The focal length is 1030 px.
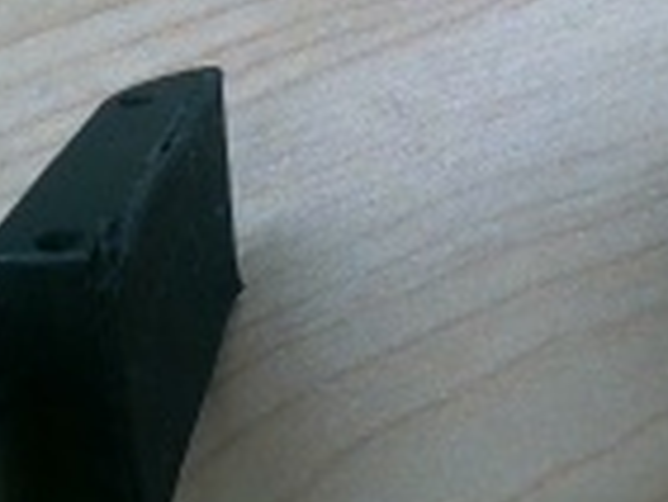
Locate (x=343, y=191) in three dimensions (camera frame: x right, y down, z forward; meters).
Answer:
(0.001, -0.006, 0.111)

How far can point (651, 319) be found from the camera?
103 millimetres

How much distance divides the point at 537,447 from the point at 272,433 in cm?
2.6

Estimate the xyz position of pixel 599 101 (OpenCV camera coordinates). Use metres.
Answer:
(0.030, -0.017, 0.113)

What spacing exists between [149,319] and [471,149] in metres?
0.049

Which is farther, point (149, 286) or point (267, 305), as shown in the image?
point (267, 305)

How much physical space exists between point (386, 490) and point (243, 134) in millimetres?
42

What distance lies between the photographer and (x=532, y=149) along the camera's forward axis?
111mm

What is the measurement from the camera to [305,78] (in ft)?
0.383

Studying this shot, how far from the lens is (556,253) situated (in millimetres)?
107

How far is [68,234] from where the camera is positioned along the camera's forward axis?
0.069 m

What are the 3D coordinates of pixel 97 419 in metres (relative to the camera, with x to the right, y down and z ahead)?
(-0.015, 0.011, 0.071)

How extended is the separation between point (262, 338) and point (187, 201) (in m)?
0.026

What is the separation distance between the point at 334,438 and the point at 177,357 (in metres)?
0.025

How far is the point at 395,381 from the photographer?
4.06 inches

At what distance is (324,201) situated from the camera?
11.1 centimetres

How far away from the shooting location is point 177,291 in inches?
3.20

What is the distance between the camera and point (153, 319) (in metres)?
0.076

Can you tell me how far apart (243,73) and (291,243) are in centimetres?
2.2
